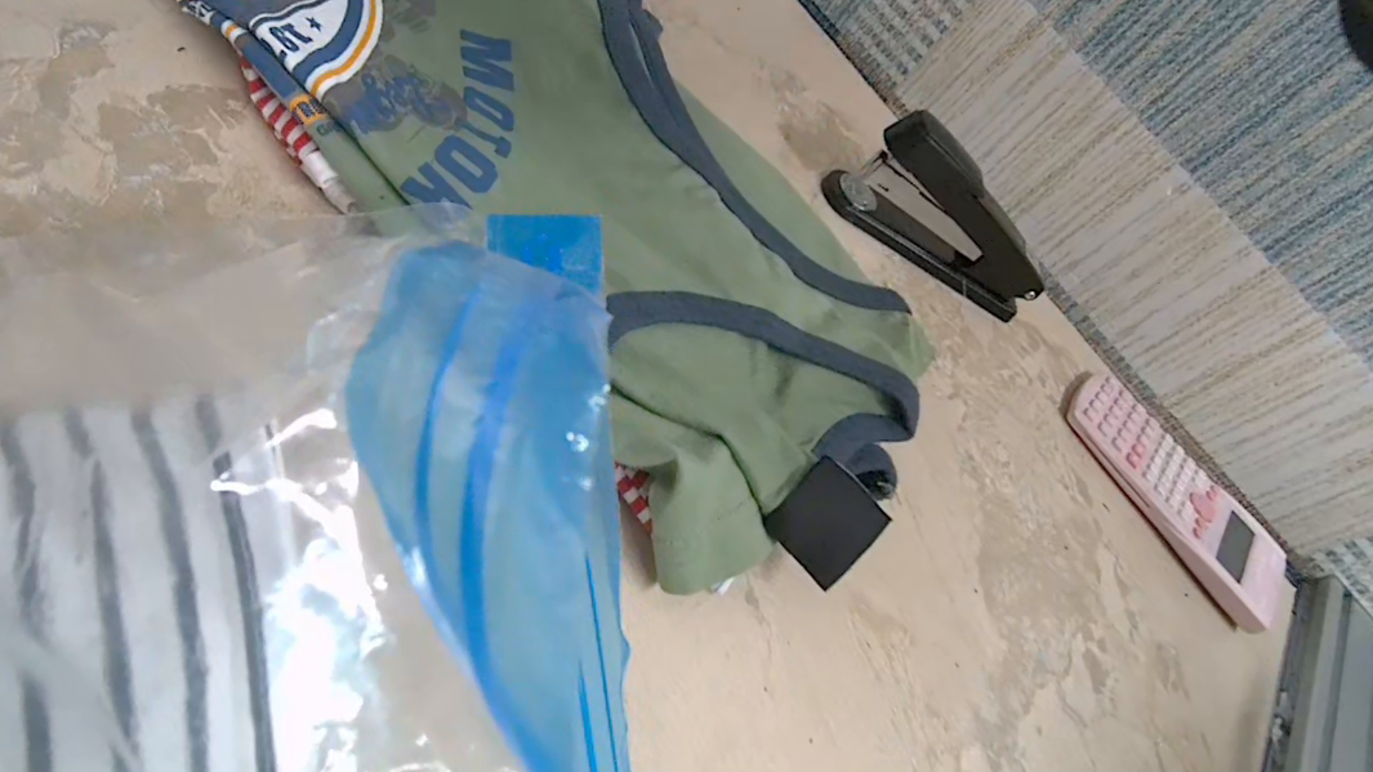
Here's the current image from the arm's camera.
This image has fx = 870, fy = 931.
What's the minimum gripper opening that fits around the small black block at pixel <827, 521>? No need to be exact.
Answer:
Approx. 4 cm
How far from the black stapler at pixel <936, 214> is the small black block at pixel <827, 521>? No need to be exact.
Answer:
Approx. 26 cm
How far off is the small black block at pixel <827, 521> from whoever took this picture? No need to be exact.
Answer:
Approx. 34 cm
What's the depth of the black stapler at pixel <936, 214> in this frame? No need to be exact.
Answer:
Approx. 52 cm
